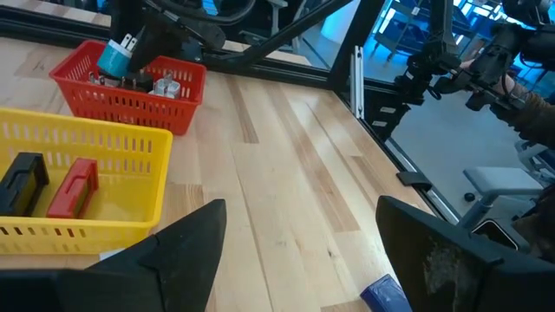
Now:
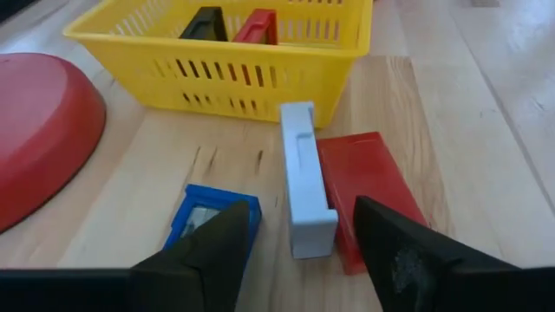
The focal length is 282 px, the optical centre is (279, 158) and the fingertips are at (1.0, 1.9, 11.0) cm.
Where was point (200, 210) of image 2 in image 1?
out of view
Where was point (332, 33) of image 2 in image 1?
[145, 169]
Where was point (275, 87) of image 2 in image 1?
[95, 237]
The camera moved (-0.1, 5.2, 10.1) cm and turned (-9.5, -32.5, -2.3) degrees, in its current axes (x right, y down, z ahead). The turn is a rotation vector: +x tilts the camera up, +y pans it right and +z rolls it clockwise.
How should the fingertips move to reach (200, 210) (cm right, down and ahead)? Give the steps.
In image 1: out of view, so can't triangulate
Estimated depth ≈ 12.3 cm
Right of the camera = (x - centre x) × depth / focal length = (200 - 279) × 12.3 / 282 = -3.4 cm
Down from the camera = (y - centre y) × depth / focal length = (210 - 158) × 12.3 / 282 = 2.3 cm
From the fingertips = (right, down, depth) - fingertips = (-3.4, 2.3, 12.3) - (1.0, 1.9, 11.0) = (-4.4, 0.4, 1.3) cm
If I closed now, would that point be between the fingertips? maybe
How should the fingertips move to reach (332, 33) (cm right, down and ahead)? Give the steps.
In image 1: (145, 169)
Lens distortion: small
Corrected for the turn = (145, 169) rotated by (9.5, 32.5, 2.3) degrees = (315, 120)
Shift in y = 120 - 33 = 87 px
Pixels from centre = 120 - 158 = -38 px
Depth = (focal length × move down - pixels from centre × move ahead) / shift = (282 × 5.2 - (-38) × 10.1) / 87 = (1466.4 - (-383.8)) / 87 = 1850.2 / 87 = 21.3 cm
Right of the camera ≈ 4.0 cm
Down from the camera ≈ -9.6 cm
From the fingertips = (right, down, depth) - fingertips = (4.0, -9.6, 21.3) - (1.0, 1.9, 11.0) = (3.0, -11.5, 10.3) cm
If I closed now, would that point be between the fingertips? no
